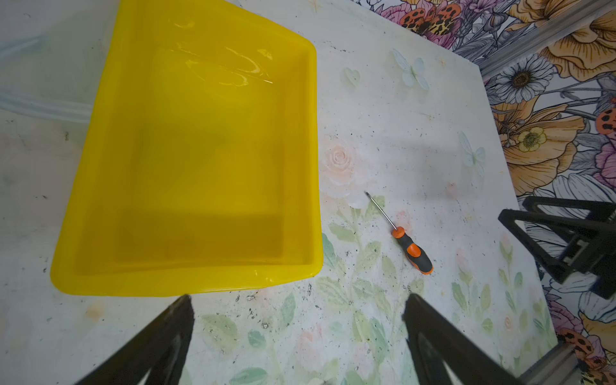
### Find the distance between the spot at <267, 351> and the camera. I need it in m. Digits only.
0.227

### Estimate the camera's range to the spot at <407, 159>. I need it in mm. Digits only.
401

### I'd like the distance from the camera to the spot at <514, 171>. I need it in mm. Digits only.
631

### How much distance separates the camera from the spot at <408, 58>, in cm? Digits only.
48.1

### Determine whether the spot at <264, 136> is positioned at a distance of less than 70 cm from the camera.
Yes.

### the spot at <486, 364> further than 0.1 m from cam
No.

